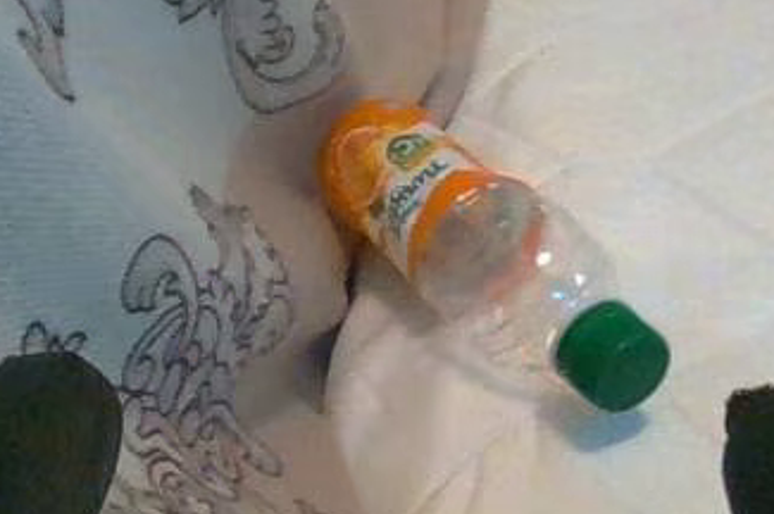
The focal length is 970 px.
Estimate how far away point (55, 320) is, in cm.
19.8
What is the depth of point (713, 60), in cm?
43.4
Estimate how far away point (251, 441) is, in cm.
27.8
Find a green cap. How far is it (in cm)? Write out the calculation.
Position in the image: (610, 355)
Endpoints: (573, 318), (649, 394)
Size in pixels = √((649 - 573)² + (394 - 318)²) = 107 px
Real size ≈ 3.2 cm
Depth = focal length × real size / size in pixels = 970 × 3.2 / 107 = 29.0 cm
